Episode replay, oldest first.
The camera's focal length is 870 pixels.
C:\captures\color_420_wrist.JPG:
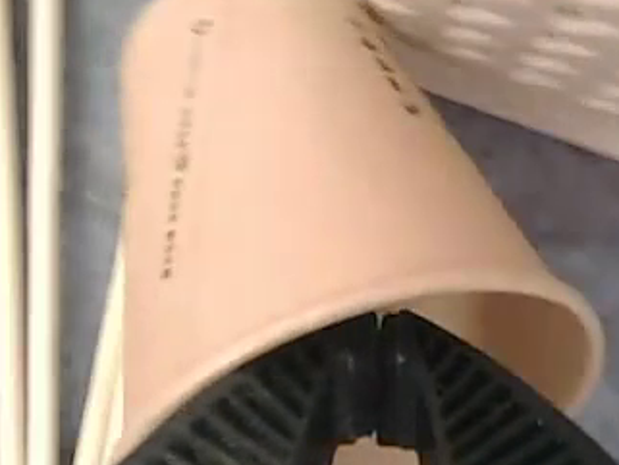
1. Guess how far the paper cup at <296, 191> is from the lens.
The paper cup at <296, 191> is at a depth of 12.9 centimetres.
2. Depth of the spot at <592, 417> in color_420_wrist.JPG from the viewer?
The depth of the spot at <592, 417> in color_420_wrist.JPG is 20.2 centimetres.
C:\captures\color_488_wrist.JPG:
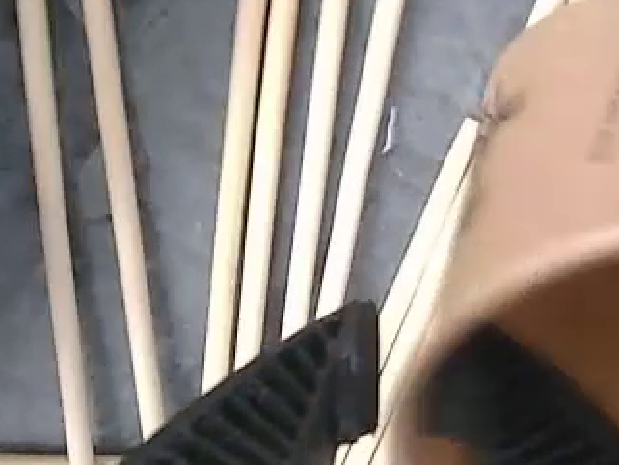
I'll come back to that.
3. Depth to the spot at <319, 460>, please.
In camera coordinates, the spot at <319, 460> has a depth of 11.0 centimetres.
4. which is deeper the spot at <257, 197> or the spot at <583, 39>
Of the spot at <257, 197> and the spot at <583, 39>, the more remote from the camera is the spot at <257, 197>.
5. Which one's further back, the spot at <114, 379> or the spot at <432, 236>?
Of the pair the spot at <114, 379> and the spot at <432, 236>, the one farther out is the spot at <114, 379>.
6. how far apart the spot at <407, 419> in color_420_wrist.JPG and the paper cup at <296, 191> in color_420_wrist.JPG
The direct distance between the spot at <407, 419> in color_420_wrist.JPG and the paper cup at <296, 191> in color_420_wrist.JPG works out to 3.6 centimetres.
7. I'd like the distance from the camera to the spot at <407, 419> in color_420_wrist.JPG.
The depth of the spot at <407, 419> in color_420_wrist.JPG is 12.0 centimetres.
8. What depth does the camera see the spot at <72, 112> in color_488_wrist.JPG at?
In camera coordinates, the spot at <72, 112> in color_488_wrist.JPG has a depth of 20.7 centimetres.
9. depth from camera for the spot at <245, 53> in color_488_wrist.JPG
The camera is separated from the spot at <245, 53> in color_488_wrist.JPG by 19.0 centimetres.
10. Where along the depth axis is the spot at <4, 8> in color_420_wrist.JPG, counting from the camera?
The spot at <4, 8> in color_420_wrist.JPG appears at a camera distance of 21.3 centimetres.
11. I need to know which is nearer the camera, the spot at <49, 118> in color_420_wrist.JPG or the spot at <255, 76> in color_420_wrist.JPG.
For the spot at <49, 118> in color_420_wrist.JPG versus the spot at <255, 76> in color_420_wrist.JPG, closer to the camera is the spot at <255, 76> in color_420_wrist.JPG.
